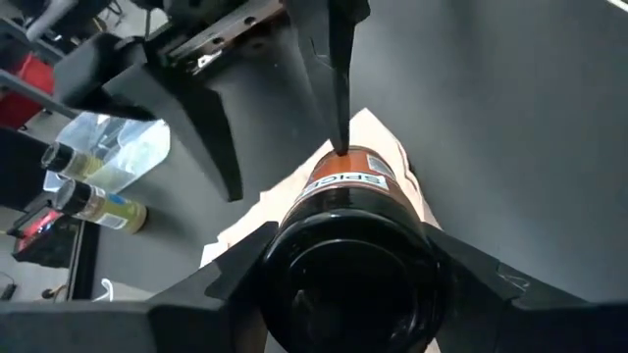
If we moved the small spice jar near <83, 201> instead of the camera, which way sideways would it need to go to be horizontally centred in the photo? right
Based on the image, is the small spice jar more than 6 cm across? no
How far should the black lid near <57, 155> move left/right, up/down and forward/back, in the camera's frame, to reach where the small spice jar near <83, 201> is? right by 8.2 cm / down by 6.3 cm / back by 5.8 cm
